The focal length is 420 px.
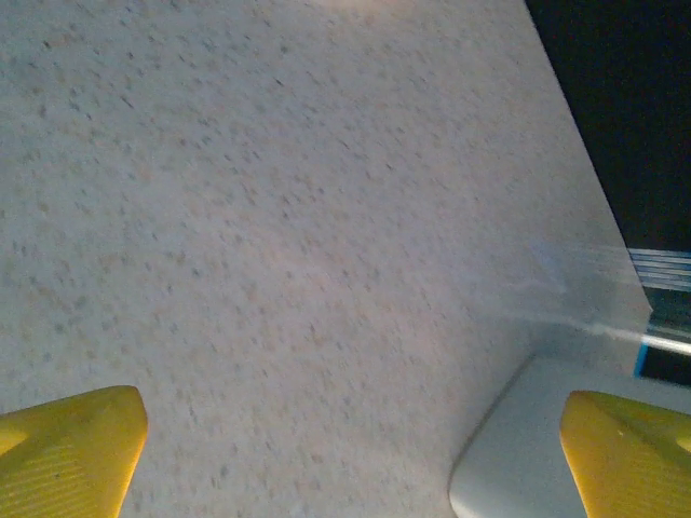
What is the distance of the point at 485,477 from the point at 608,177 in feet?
1.22

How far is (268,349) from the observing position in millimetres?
223

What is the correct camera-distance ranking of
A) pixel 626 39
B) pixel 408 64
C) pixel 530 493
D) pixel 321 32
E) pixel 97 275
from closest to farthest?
1. pixel 97 275
2. pixel 321 32
3. pixel 408 64
4. pixel 530 493
5. pixel 626 39

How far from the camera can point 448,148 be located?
30.2 cm

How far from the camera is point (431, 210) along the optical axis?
0.976ft

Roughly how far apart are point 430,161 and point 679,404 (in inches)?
10.37

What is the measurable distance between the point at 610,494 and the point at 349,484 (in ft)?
0.76

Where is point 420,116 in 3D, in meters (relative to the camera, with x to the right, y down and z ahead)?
(0.050, -0.095, 0.278)

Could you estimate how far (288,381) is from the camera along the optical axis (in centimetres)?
23.4

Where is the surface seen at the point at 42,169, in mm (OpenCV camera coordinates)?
(-109, -32, 149)

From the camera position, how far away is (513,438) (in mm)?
348

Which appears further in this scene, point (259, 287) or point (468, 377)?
point (468, 377)

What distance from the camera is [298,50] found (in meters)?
0.21

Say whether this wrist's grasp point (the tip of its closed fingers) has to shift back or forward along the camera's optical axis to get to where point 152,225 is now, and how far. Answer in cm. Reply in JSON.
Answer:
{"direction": "forward", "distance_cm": 8.3}

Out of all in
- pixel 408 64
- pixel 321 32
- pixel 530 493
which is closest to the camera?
pixel 321 32

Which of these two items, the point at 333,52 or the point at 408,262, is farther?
the point at 408,262

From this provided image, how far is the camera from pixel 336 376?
25.7 centimetres

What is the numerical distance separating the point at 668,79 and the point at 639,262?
355 mm

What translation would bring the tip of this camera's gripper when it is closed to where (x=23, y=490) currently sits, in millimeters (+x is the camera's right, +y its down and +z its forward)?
(-49, 0, -32)

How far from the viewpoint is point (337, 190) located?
23.9 centimetres

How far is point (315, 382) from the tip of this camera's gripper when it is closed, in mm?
160

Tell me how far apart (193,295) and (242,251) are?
0.101ft

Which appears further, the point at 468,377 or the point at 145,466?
the point at 468,377

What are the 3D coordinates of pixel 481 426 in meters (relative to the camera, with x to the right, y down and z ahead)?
(0.123, 0.153, 0.379)

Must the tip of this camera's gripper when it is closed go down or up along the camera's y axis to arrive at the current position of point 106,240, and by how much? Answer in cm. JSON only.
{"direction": "up", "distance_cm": 4.2}

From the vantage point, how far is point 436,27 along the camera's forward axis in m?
0.28

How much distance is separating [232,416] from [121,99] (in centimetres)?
15.4
